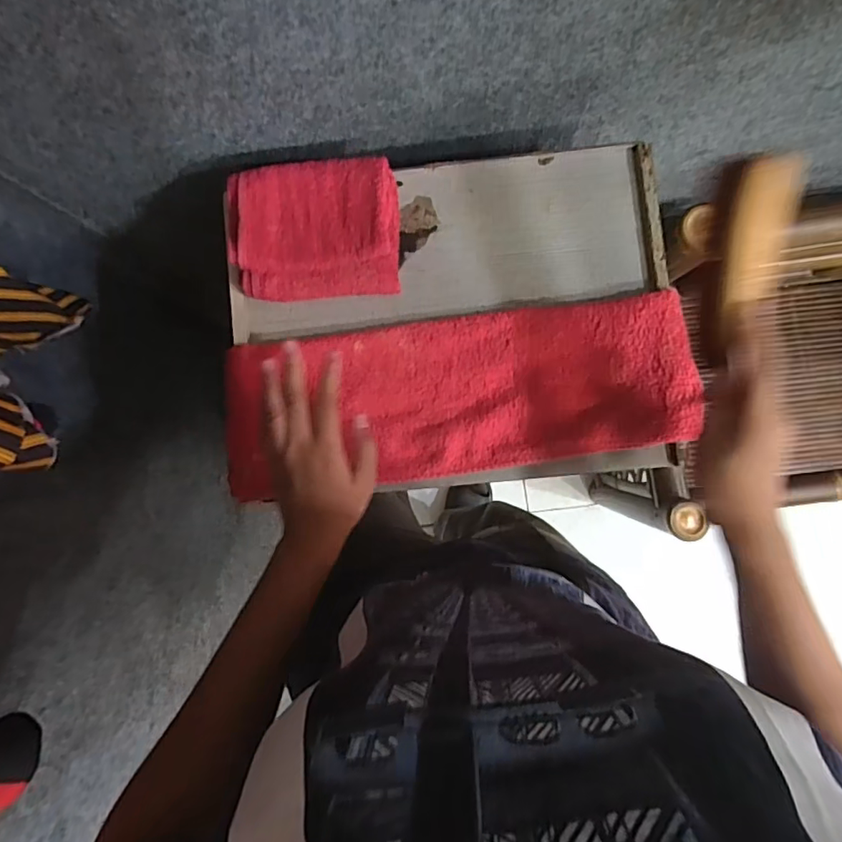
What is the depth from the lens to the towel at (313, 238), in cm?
47.8
